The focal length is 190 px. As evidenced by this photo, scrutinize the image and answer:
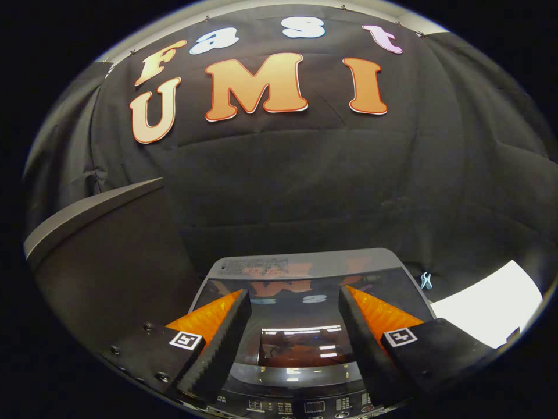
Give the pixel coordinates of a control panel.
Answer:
(313, 406)

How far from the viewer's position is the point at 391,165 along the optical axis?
0.639 metres

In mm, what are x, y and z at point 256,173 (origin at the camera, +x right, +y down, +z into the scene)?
(-84, -153, 678)

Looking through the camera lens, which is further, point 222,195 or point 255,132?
point 222,195

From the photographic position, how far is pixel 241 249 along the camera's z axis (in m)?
0.816

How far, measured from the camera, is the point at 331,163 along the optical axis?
652 mm

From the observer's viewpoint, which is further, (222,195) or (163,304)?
(222,195)

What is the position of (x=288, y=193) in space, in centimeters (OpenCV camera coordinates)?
(3.4, -6.9, 70.4)

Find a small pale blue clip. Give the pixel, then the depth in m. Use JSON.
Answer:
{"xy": [426, 280], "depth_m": 0.860}

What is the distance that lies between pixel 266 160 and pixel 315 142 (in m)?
0.192

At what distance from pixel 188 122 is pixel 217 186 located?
1.083 ft

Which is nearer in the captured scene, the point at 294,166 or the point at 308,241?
the point at 294,166

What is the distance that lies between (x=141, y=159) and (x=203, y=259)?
25.27 inches

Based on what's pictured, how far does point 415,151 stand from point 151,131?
114.2 cm

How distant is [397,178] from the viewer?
0.658 meters

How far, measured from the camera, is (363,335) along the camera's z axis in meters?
0.071

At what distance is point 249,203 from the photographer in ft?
2.386

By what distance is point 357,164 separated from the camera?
0.648m

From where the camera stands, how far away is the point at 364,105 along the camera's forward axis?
551mm

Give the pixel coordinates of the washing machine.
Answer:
(301,265)
